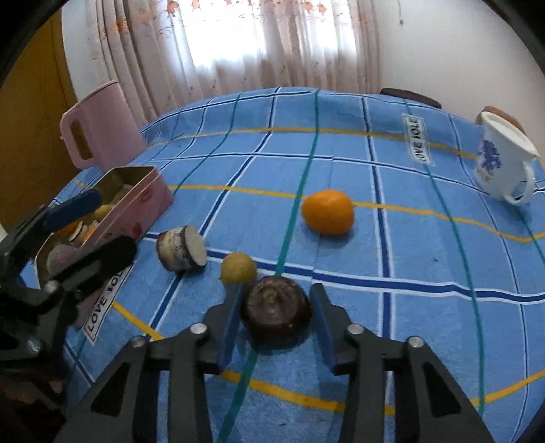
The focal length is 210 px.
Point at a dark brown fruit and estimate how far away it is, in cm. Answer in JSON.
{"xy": [275, 306], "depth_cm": 10.5}
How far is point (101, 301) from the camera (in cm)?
14.2
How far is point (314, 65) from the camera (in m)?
1.175
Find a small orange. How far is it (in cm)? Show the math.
Position in the image: (328, 211)
Edges: (327, 189), (327, 234)
Size in the image = 234 − 189 = 45 px
Physical size ≈ 3.4 cm
Distance = focal length × physical size / size in the image = 210 × 3.4 / 45 = 15.9 cm
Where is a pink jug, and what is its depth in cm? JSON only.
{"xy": [114, 139], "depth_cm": 33.4}
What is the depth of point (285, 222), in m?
0.176
